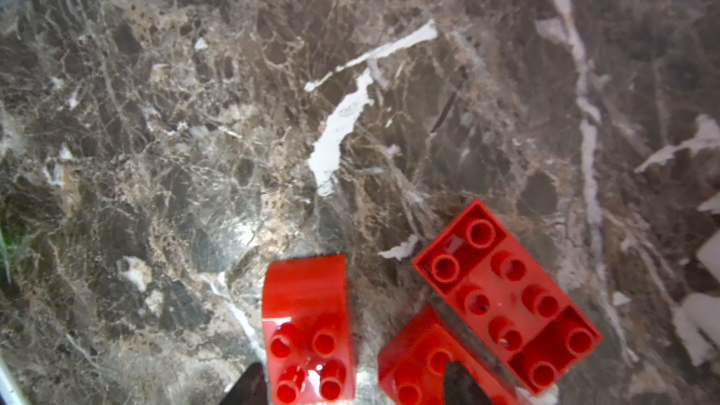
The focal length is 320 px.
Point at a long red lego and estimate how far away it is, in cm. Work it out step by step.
Pixel: (475, 263)
Endpoints: (444, 230), (569, 366)
Apparent span = sqrt((569 - 444)^2 + (366 - 230)^2) = 185 px
True span: about 6.1 cm
Distance = focal length * true span / apparent span = 320 * 6.1 / 185 = 10.6 cm
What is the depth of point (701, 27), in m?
0.12
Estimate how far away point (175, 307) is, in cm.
13.8
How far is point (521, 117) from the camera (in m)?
0.12
